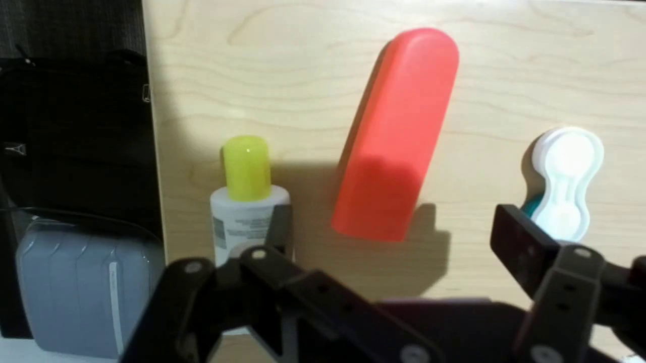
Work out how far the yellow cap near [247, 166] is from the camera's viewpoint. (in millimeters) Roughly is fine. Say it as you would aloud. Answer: one hundred eighty millimetres
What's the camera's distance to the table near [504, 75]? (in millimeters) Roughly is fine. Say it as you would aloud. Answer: one hundred ninety-one millimetres
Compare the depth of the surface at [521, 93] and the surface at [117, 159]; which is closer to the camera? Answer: the surface at [521, 93]
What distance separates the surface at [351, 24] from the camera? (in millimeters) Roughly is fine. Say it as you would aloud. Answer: one hundred eighty-three millimetres
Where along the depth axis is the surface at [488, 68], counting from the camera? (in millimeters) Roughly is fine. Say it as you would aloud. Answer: one hundred ninety millimetres
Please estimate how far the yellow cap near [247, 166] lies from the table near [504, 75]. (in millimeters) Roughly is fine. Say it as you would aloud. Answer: one hundred thirty-nine millimetres
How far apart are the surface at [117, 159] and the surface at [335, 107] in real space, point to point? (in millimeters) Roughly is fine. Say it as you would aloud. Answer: six hundred seventy-three millimetres
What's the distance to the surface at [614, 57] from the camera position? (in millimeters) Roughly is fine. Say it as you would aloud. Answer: one hundred eighty-nine millimetres
